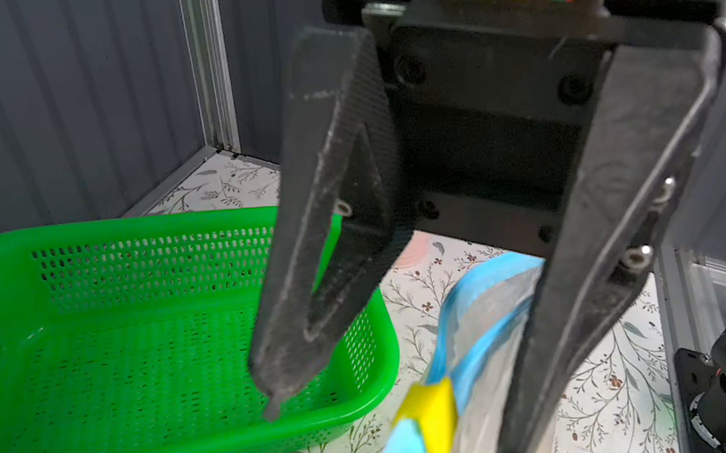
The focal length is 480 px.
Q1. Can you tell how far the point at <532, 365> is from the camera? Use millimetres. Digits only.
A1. 89

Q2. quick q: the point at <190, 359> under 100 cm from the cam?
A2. Yep

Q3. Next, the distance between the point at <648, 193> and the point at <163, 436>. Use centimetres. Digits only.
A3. 47.6

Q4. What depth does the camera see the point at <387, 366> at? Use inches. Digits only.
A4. 16.2

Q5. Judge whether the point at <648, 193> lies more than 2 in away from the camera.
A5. Yep

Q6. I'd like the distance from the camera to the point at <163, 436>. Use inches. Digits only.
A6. 18.0

